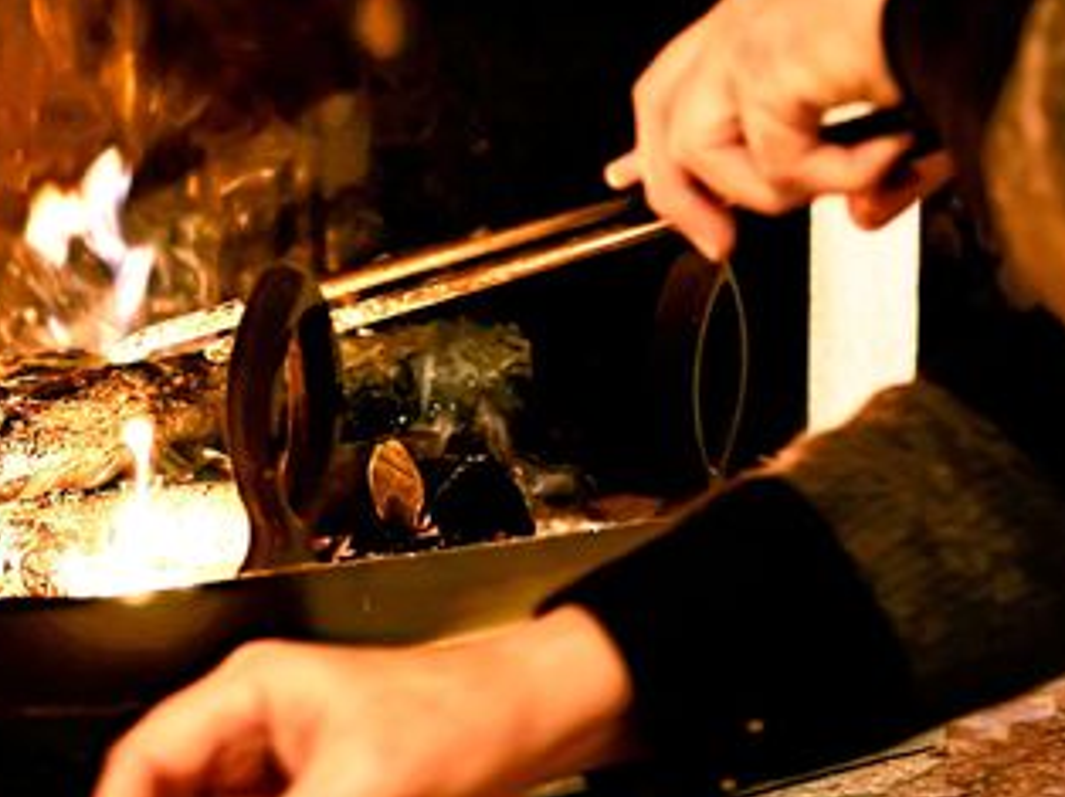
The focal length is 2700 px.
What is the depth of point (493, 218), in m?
1.30
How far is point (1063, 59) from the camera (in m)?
0.69
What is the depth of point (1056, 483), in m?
0.78
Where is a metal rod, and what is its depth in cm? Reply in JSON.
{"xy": [418, 279], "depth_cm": 124.5}
